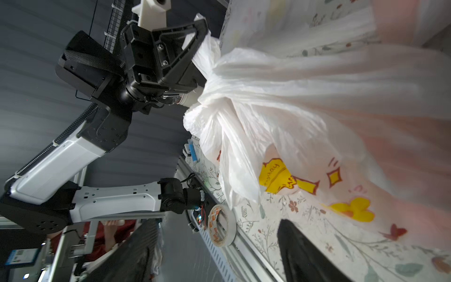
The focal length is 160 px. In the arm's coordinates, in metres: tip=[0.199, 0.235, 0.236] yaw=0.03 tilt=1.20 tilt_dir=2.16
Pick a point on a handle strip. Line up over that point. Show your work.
Handle strip: pixel (207, 48)
Where the gripper would land: (353, 225)
Offset right in the picture ≈ -0.018 m
Offset up in the picture ≈ 0.166 m
Picture right, in the arm's axes = (cos(yaw), sin(yaw)) = (cos(0.03), sin(0.03)) = (1.000, 0.030)
Picture up, in the arm's axes = (-sin(yaw), cos(yaw)) = (-0.030, 1.000)
Move = offset right · picture right + offset up · picture up = -0.018 · (1.000, 0.030) + 0.166 · (-0.030, 1.000) = (-0.023, 0.165) m
New position = tip + move = (0.199, 0.235) + (-0.023, 0.165) = (0.176, 0.400) m
Length of the move = √((-0.023)² + 0.165²) = 0.167 m
Already lined up (within 0.02 m)? 0.167 ≥ 0.02, so no
